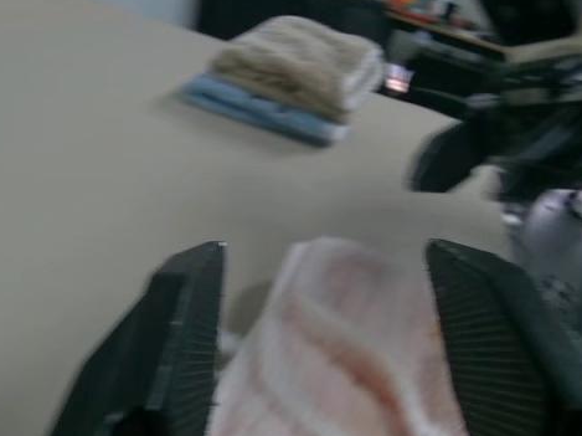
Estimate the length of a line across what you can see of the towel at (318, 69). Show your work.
Physical size ≈ 16.2 cm
Endpoints: (232, 41), (376, 88)
Size in the image = √((376 − 232)² + (88 − 41)²) = 151 px
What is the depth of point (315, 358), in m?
0.231
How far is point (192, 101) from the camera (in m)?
0.505
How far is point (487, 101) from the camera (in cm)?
24.3
